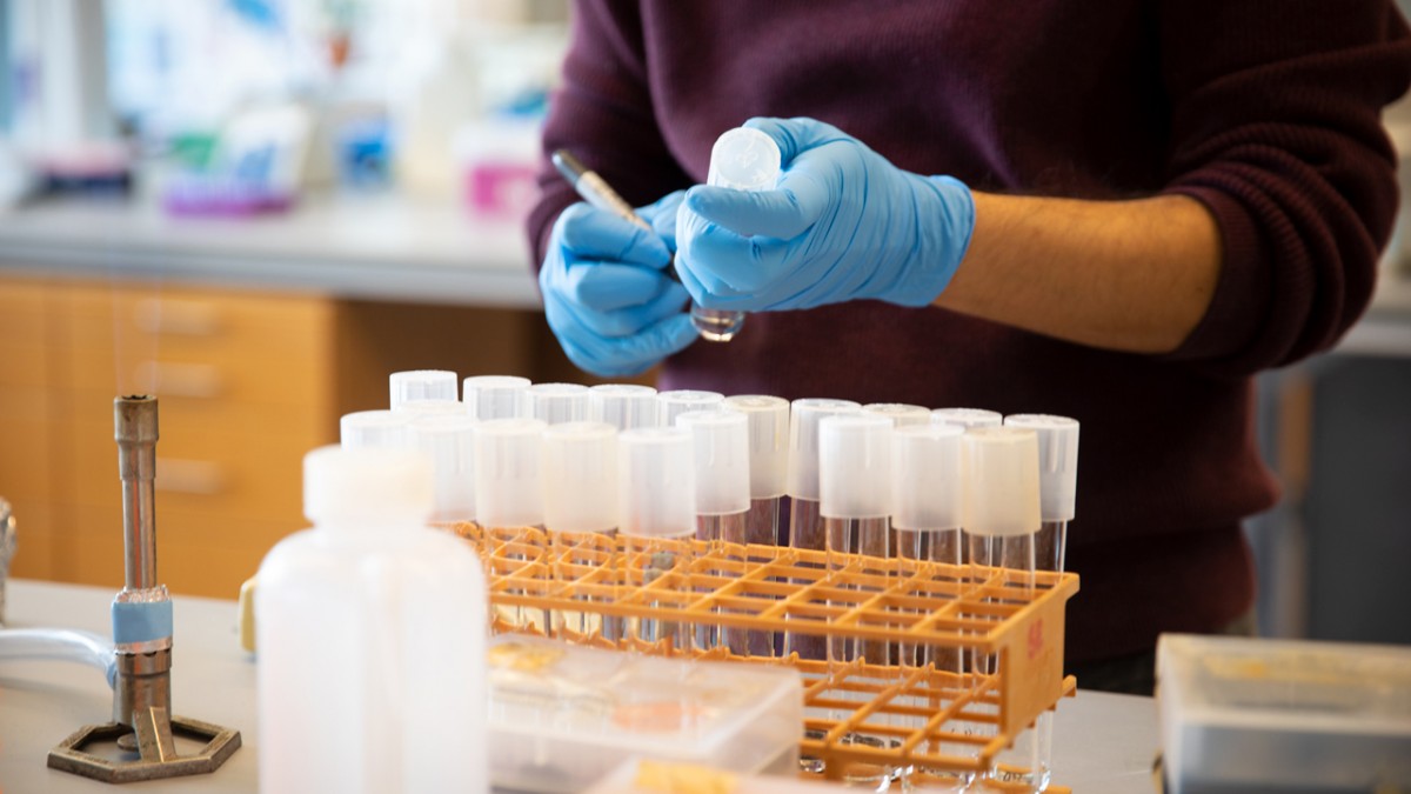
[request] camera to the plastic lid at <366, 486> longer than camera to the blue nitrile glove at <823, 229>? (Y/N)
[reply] N
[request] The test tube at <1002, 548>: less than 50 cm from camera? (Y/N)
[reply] N
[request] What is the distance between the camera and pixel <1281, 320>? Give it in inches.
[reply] approx. 48.2 in
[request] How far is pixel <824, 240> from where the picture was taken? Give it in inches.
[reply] approx. 42.6 in
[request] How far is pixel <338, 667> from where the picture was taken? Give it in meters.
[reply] approx. 0.853 m
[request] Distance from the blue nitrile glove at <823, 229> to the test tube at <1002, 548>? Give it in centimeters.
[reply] approx. 17.3 cm
